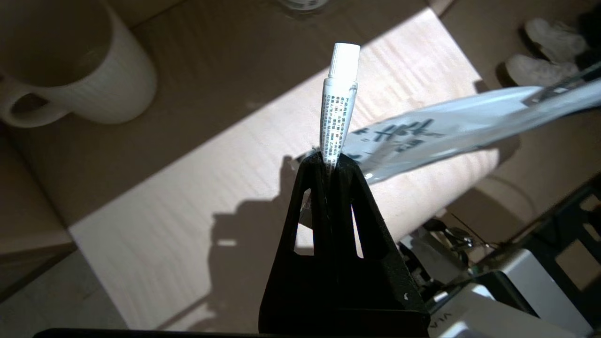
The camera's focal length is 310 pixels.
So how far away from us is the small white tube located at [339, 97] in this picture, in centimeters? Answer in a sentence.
The small white tube located at [339, 97] lies at roughly 10.9 cm from the camera.
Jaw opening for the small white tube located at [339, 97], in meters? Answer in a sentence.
The breadth of the small white tube located at [339, 97] is about 0.012 m.
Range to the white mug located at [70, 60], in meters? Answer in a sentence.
In camera coordinates, the white mug located at [70, 60] has a depth of 0.274 m.
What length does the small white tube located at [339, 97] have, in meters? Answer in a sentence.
The overall length of the small white tube located at [339, 97] works out to 0.047 m.
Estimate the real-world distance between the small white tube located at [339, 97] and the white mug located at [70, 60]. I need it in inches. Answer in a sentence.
The direct distance between the small white tube located at [339, 97] and the white mug located at [70, 60] works out to 11.3 in.
